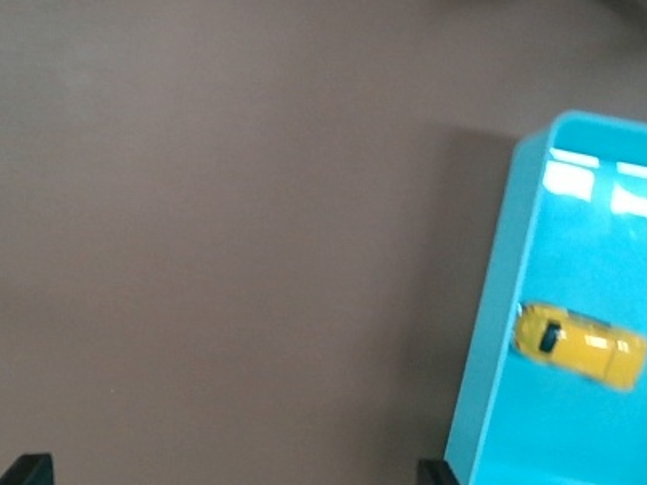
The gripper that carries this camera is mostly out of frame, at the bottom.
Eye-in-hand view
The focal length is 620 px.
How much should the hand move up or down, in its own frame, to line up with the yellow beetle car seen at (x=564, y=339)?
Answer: down 1.9in
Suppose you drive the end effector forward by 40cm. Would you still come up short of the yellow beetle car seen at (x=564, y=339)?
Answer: no
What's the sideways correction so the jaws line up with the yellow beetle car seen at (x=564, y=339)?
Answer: right 9.0in
